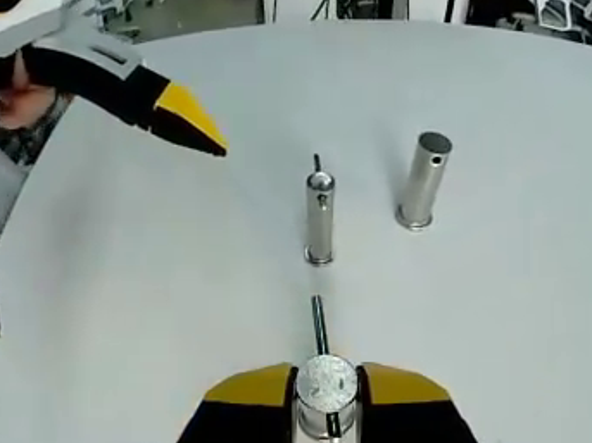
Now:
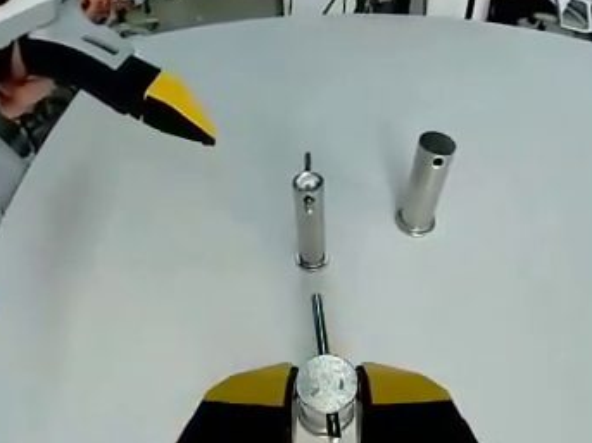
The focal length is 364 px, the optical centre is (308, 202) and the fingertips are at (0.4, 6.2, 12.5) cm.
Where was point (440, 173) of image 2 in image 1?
[438, 170]
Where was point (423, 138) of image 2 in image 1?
[422, 138]
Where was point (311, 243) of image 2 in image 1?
[320, 240]
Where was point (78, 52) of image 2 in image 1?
[85, 61]
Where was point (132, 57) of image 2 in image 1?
[140, 67]
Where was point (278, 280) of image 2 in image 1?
[276, 282]
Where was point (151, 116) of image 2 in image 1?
[159, 126]
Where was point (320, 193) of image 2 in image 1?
[332, 192]
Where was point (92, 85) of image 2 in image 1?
[99, 95]
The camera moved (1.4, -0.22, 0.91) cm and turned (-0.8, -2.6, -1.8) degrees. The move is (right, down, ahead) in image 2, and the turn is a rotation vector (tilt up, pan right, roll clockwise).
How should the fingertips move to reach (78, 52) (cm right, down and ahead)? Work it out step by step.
Match in image 1: (85, 61)
Lens distortion: too large to triangulate
Estimated depth: about 15.7 cm
Right of the camera: about -12.5 cm
Down from the camera: about -8.2 cm
Offset = (right, down, depth) - fingertips = (-12.5, -8.2, 15.7) - (0.4, 6.2, 12.5) = (-12.9, -14.4, 3.2) cm
If I closed now, would that point be between the fingertips? no
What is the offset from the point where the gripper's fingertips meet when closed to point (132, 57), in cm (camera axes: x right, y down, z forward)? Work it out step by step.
Match in image 1: (140, 67)
Lens distortion: too large to triangulate
Estimated depth: about 17.3 cm
Right of the camera: about -9.8 cm
Down from the camera: about -8.1 cm
Offset = (right, down, depth) - fingertips = (-9.8, -8.1, 17.3) - (0.4, 6.2, 12.5) = (-10.2, -14.3, 4.8) cm
If I closed now, would that point be between the fingertips? no
